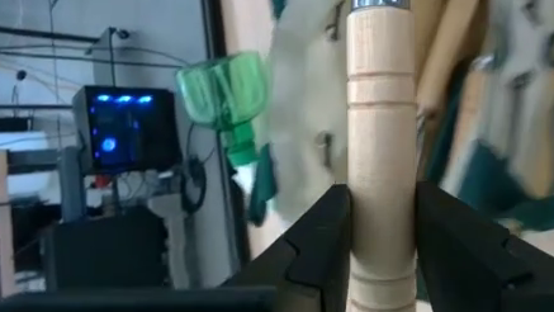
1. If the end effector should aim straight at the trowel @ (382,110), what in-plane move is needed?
0.000 meters right and 0.025 meters up.
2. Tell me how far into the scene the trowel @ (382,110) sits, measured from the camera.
0.098 meters.
